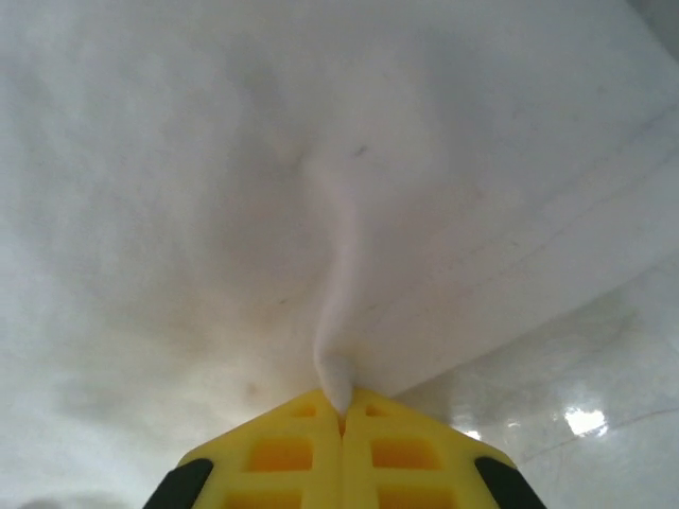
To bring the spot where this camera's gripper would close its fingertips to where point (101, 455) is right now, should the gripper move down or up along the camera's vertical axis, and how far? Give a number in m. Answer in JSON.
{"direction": "down", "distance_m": 0.019}

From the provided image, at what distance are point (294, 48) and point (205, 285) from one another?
0.05 metres

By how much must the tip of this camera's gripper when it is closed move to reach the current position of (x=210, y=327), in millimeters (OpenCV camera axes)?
(-30, -19, 3)

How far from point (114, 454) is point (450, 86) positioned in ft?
0.40

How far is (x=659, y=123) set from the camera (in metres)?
0.07

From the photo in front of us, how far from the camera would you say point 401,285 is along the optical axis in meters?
0.09

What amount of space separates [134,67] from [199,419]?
0.08 m

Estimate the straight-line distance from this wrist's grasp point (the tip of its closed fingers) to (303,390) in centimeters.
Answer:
1.0

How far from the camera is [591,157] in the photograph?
2.98 inches

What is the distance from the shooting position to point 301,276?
0.294 ft

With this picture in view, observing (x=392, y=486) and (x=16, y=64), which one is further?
(x=16, y=64)

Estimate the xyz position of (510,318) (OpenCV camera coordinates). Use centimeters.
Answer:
(3.6, 1.3, 8.5)

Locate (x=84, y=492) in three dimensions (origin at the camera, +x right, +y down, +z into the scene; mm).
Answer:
(-70, 66, 116)

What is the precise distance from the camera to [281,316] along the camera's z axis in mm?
93

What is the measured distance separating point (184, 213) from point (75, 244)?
0.03m

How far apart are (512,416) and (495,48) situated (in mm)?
75

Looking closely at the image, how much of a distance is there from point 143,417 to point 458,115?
0.336 ft

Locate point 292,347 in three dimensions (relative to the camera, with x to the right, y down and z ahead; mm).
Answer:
(-10, 21, 94)

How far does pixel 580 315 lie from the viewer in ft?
0.27

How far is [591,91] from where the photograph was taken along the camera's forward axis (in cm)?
7.3

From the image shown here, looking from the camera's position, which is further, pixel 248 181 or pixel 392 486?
pixel 248 181

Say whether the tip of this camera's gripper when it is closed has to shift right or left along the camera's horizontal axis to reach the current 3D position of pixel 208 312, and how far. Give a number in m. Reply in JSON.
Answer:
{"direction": "left", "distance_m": 0.030}

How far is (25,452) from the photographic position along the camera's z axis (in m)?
0.11

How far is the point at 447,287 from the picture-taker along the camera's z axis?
0.09 m

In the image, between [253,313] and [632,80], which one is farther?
[253,313]
